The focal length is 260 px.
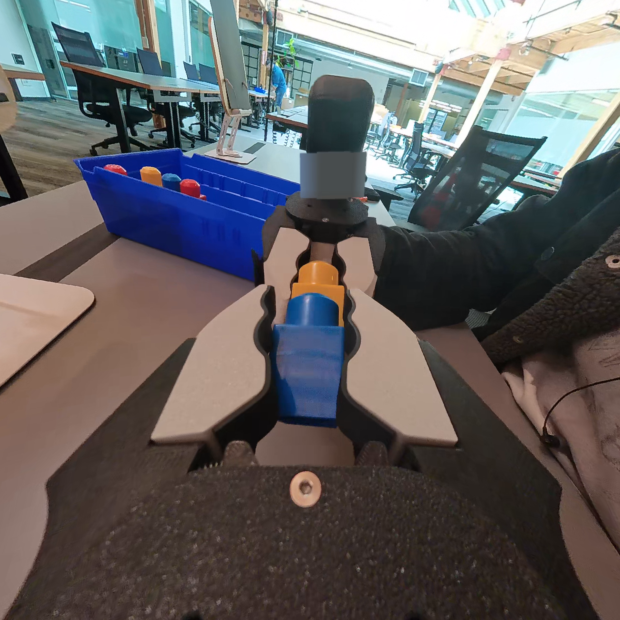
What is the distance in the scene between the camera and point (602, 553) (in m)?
0.202

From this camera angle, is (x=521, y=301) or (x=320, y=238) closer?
(x=320, y=238)

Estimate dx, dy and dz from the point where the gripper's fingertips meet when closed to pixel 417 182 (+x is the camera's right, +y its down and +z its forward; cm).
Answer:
(169.6, -200.6, 396.2)

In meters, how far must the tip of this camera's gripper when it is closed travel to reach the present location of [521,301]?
0.323

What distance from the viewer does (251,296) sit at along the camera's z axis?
0.382ft

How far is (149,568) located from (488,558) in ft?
0.174

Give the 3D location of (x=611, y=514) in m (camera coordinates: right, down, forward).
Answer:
(0.245, 0.166, 0.211)

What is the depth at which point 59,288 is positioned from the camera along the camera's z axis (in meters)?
0.297

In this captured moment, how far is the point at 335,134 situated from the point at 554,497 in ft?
1.094

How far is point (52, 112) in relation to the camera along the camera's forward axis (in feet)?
12.810

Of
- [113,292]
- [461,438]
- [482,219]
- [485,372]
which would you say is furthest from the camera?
[482,219]

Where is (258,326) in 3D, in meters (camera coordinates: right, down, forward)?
(-0.019, 0.006, 0.097)

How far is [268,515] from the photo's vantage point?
1.79 inches

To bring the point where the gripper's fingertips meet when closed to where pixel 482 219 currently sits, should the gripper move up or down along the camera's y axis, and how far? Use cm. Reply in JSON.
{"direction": "up", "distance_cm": 123.3}

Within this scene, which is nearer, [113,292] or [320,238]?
[320,238]

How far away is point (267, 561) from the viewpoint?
41 millimetres

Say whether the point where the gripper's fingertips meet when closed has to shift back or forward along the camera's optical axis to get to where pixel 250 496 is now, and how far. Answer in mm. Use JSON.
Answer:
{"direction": "back", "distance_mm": 96}

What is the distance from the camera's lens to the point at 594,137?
4.109 m

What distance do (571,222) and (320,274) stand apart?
1.096 feet

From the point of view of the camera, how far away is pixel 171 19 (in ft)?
15.886

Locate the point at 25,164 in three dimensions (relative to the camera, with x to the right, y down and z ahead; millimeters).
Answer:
(-2512, -1284, 2295)

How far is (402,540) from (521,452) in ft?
0.124

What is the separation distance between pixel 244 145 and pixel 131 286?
1.289m

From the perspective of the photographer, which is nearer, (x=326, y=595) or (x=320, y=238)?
(x=326, y=595)

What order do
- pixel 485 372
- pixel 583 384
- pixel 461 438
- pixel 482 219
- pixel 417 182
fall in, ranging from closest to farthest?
pixel 461 438, pixel 583 384, pixel 485 372, pixel 482 219, pixel 417 182

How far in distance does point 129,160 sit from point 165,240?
0.510ft

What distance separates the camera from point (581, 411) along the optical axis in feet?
0.828
